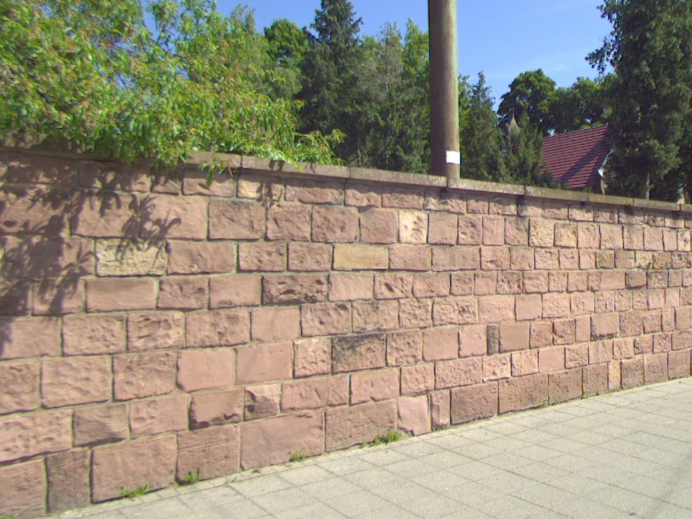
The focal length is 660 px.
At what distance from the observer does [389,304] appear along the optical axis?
4954 mm

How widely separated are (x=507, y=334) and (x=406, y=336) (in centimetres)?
111

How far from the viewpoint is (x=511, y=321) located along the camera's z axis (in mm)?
5641

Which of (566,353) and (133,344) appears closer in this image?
(133,344)

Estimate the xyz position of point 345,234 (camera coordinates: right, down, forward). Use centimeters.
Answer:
(1, -17, 479)

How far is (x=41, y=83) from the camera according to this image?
3.65 meters

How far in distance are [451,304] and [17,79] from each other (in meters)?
3.23

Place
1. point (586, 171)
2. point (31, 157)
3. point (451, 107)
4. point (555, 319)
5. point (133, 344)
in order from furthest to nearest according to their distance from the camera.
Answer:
point (586, 171)
point (451, 107)
point (555, 319)
point (133, 344)
point (31, 157)

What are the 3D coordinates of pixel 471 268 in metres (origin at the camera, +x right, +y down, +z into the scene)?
(1.05, 0.08, 5.43)

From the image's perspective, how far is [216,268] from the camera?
4.28 meters

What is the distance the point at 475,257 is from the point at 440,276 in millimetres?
404

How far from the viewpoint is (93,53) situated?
4.21m

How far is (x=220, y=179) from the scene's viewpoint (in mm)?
4314

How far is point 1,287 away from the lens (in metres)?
3.72

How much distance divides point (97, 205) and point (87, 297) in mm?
493

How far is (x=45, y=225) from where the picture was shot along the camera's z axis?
379cm

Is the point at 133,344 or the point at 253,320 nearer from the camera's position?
the point at 133,344

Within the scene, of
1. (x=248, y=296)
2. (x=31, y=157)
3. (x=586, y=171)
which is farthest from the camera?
(x=586, y=171)

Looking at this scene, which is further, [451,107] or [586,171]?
[586,171]

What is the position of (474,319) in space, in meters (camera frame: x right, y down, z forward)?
(1.07, 0.48, 5.40)

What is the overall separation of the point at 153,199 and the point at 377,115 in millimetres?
21079

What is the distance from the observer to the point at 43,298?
3.81m

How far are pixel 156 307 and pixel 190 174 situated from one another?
2.59 feet
